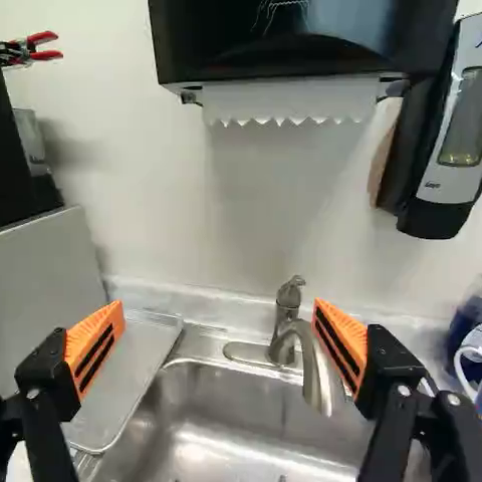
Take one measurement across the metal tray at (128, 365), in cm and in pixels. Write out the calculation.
True size ≈ 32.0 cm
Edges: (82, 450), (158, 313)
Size in pixels = √((158 - 82)² + (450 - 313)²) = 157 px
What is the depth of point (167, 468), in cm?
52.2
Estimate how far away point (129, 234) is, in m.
0.638
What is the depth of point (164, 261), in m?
0.646
